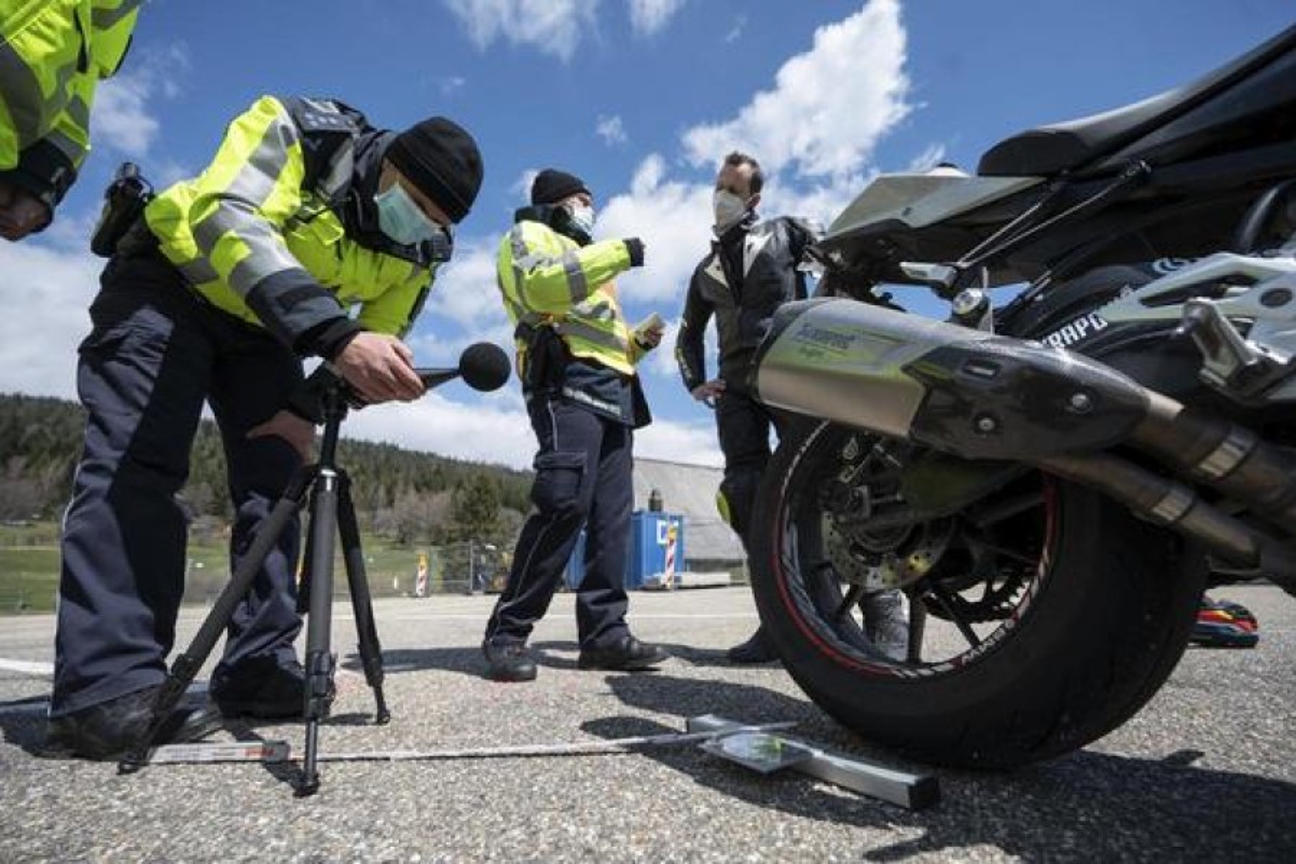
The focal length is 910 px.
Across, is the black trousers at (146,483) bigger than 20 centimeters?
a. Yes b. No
a.
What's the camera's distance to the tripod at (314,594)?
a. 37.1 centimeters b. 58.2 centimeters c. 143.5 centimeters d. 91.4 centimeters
c.
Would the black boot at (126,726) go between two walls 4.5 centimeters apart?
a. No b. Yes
a.
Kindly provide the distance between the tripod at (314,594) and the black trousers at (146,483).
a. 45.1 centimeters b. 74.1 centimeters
a.
